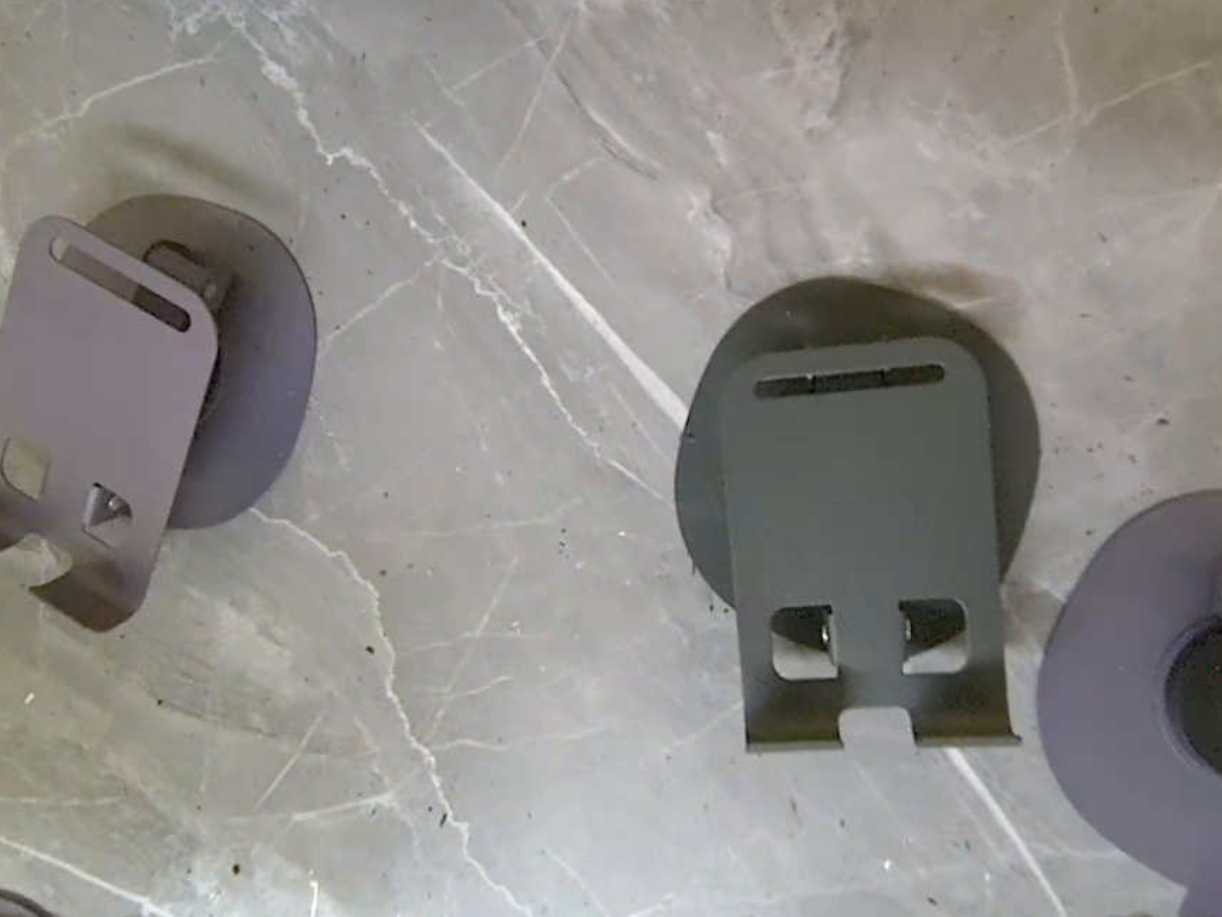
Query: width check, the dark grey metal phone stand at pixel <860, 415> vs 20 centimeters: is it wider
Reply YES or NO.
Result: NO.
Query: What's the camera depth reading for the dark grey metal phone stand at pixel <860, 415> in centimeters? Just the number.
Result: 21.8
